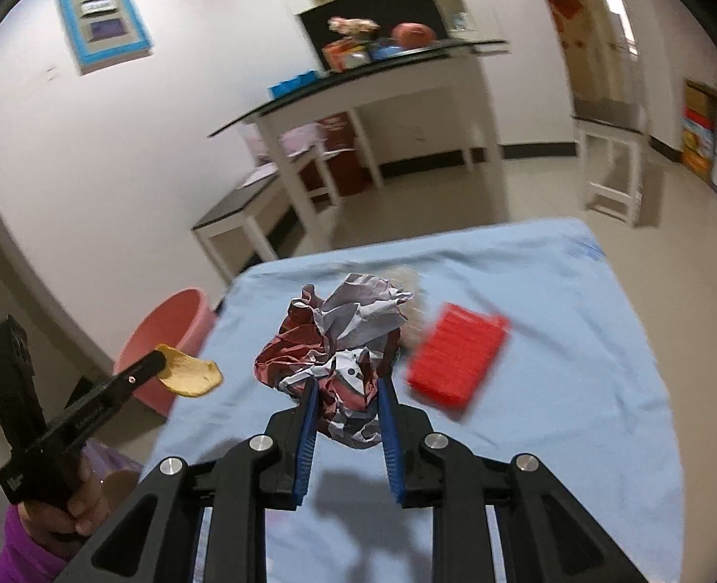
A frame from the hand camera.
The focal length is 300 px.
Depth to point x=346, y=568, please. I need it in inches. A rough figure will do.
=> 5 in.
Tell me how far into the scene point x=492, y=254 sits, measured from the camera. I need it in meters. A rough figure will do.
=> 0.31 m.
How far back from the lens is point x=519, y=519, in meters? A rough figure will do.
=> 0.05 m.
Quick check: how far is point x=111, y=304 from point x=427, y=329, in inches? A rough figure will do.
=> 40 in.
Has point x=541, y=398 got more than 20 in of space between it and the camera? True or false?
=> False.
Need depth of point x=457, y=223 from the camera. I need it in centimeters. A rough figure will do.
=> 128 cm.
